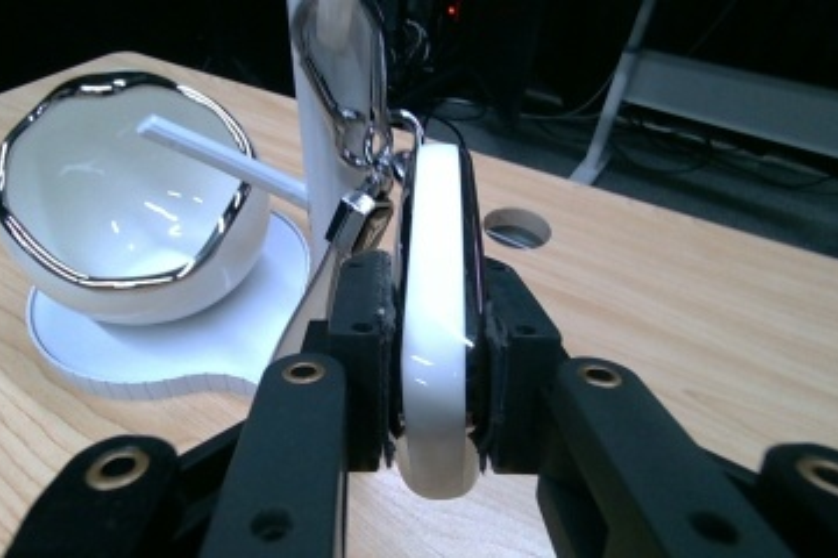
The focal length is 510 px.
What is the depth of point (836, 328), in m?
0.305
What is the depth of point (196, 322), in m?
0.285
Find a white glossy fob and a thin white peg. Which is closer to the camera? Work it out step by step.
White glossy fob: at (436, 303), depth ~ 8.6 cm
Thin white peg: at (219, 159), depth ~ 14.5 cm
Compare the depths: 8.6 < 14.5
Closer: white glossy fob
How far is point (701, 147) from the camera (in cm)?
167.8
